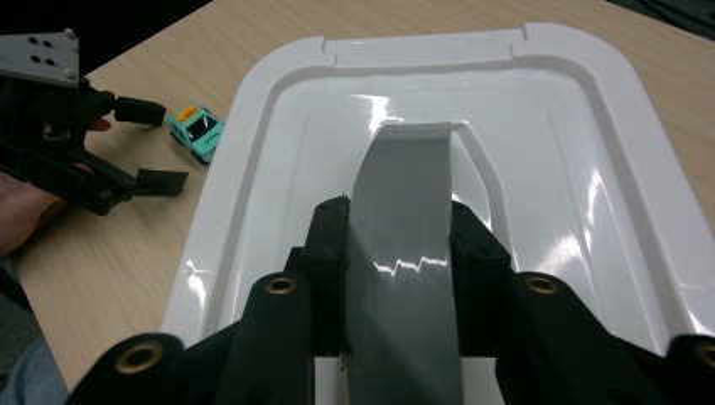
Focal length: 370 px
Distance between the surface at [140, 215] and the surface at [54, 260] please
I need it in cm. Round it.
approximately 8 centimetres
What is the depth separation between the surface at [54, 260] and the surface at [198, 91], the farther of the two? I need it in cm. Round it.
approximately 8 centimetres
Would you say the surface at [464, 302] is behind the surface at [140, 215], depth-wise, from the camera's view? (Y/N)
N
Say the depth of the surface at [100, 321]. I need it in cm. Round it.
approximately 28 centimetres
